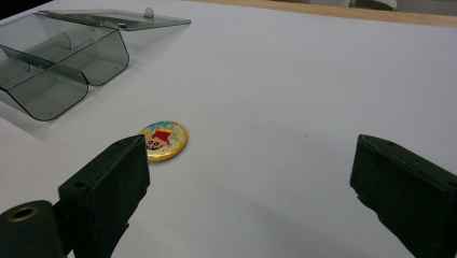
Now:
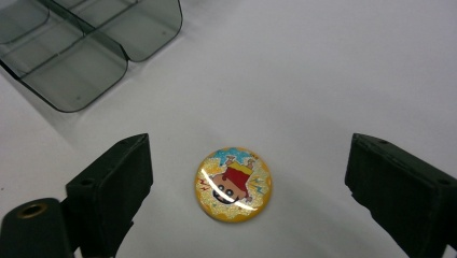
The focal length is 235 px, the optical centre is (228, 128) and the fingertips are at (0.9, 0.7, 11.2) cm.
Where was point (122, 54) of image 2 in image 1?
[83, 79]
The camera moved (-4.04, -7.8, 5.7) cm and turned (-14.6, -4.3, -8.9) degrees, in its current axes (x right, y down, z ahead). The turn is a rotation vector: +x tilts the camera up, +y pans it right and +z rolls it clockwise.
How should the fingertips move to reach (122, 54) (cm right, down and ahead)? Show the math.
Match in image 1: (83, 79)
Lens distortion: small
Without the rotation = (83, 79) rotated by (14.6, 4.3, 8.9) degrees = (108, -7)
Shift in y = -7 - 54 = -61 px
Pixels from centre = -7 - 128 = -135 px
Depth = (focal length * move down - pixels from centre * move ahead) / shift = (235 * (-7.8) - (-135) * 5.7) / (-61) = (-1833 - (-769.5)) / (-61) = -1063.5 / (-61) = 17.4 cm
Right of the camera = (x - centre x) * depth / focal length = (122 - 228) * 17.4 / 235 = -7.8 cm
Down from the camera = (y - centre y) * depth / focal length = (54 - 128) * 17.4 / 235 = -5.5 cm
From the fingertips = (right, down, depth) - fingertips = (-7.8, -5.5, 17.4) - (0.9, 0.7, 11.2) = (-8.7, -6.2, 6.2) cm
Between the fingers? no
